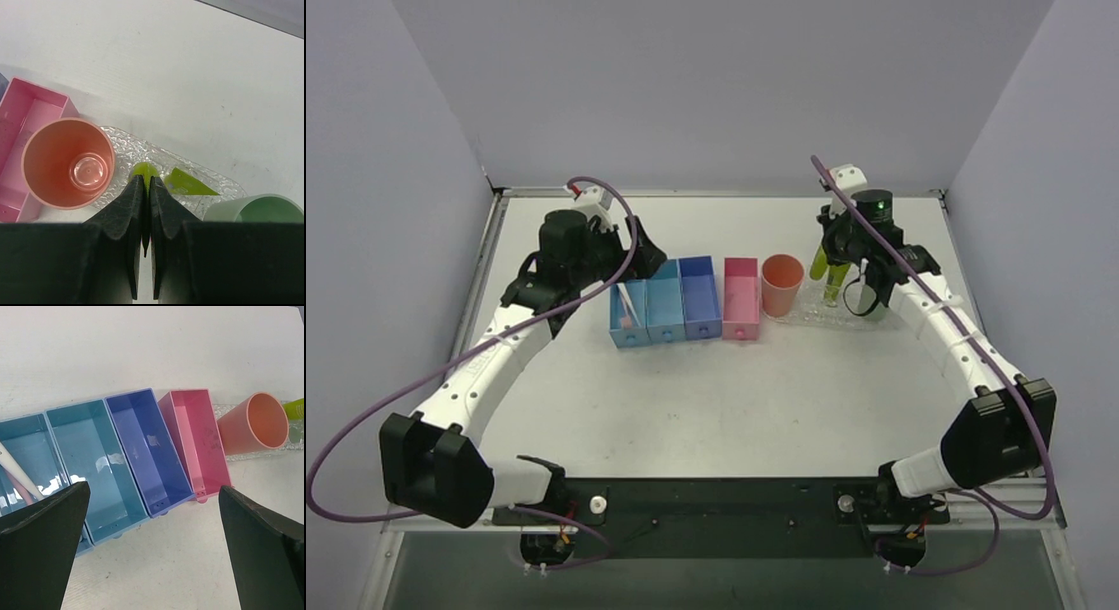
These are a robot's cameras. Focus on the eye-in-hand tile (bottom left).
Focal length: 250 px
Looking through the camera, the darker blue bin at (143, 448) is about 16 in away.
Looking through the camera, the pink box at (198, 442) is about 17 in away.
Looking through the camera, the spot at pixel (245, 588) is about 4 in away.
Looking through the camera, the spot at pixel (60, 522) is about 4 in away.
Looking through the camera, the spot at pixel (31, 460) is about 13 in away.
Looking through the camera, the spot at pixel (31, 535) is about 3 in away.
